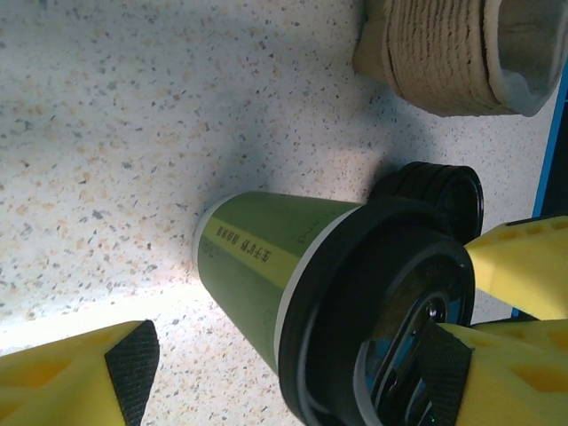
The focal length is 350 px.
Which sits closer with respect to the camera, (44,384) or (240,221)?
(44,384)

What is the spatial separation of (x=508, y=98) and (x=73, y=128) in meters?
0.206

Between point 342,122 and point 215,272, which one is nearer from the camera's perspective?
point 215,272

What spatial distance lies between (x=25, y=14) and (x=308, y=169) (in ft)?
0.519

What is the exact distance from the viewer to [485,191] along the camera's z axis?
399 mm

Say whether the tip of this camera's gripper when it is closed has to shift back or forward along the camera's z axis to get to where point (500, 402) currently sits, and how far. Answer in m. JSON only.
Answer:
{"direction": "back", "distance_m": 0.033}

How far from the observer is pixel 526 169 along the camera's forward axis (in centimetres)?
46.4

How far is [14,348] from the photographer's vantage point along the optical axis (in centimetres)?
14.9

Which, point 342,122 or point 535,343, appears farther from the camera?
point 342,122

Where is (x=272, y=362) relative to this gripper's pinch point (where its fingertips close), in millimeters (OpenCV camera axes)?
(-5, 15, 20)

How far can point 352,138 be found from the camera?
24.9 cm

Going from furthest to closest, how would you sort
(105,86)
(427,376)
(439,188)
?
(439,188), (105,86), (427,376)

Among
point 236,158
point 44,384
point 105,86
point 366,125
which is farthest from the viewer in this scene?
point 366,125

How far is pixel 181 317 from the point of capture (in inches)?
7.68

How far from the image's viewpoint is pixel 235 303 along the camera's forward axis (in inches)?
5.49

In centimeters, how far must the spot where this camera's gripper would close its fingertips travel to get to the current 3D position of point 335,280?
2.1

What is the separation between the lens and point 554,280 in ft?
0.537

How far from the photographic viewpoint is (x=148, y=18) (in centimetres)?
15.4

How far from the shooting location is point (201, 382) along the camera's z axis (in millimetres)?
212

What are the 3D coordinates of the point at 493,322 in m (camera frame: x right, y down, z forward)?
(0.081, 0.042, 0.132)

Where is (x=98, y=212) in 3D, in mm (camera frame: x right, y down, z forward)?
(-86, 0, 158)

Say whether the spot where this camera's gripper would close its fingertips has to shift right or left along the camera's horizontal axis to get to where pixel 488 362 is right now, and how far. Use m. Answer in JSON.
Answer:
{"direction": "right", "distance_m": 0.038}

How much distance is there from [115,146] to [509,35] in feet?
0.773

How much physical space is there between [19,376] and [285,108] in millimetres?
179

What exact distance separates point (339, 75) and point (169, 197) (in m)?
0.137

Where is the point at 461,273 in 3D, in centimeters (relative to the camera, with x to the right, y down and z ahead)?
(6.3, 2.2, 12.3)

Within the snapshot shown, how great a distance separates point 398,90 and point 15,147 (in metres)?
0.189
